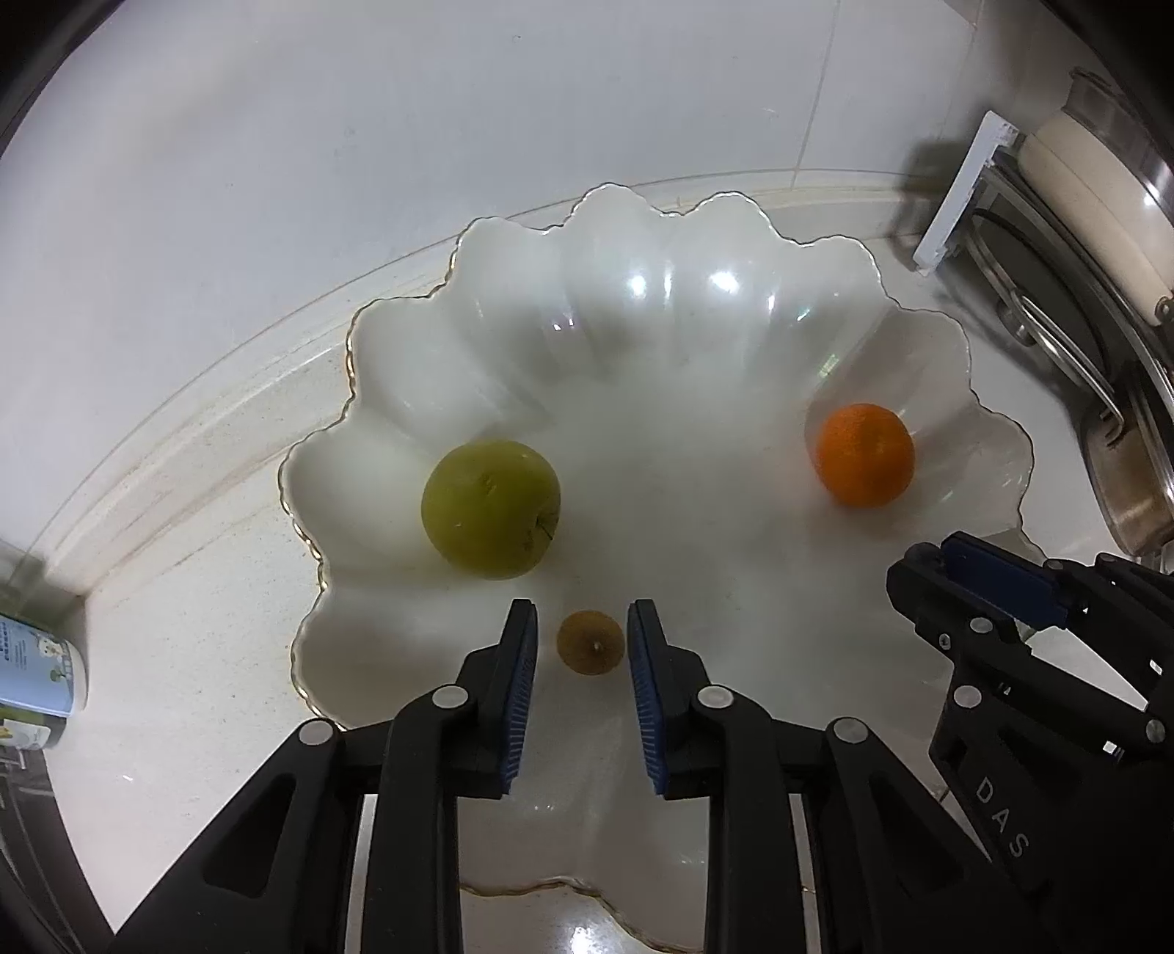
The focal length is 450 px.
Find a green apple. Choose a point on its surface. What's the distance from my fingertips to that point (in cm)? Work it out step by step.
Where the fingertips would meet: at (580, 615), depth ≈ 13.1 cm
Green apple: at (490, 508), depth ≈ 13.6 cm
Ahead = object depth - fingertip depth = 13.6 - 13.1 = 0.5 cm
Right of the fingertips ≈ -2.8 cm
Down from the fingertips ≈ -3.1 cm
Total distance = √(ahead² + right² + down²) = √(0.5² + (-2.8)² + (-3.1)²) = 4.2 cm
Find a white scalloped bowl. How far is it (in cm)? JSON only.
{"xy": [661, 309], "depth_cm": 19.9}
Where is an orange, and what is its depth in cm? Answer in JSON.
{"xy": [866, 456], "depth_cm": 15.4}
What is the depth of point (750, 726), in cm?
6.4
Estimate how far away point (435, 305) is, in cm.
15.9
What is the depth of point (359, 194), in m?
0.13
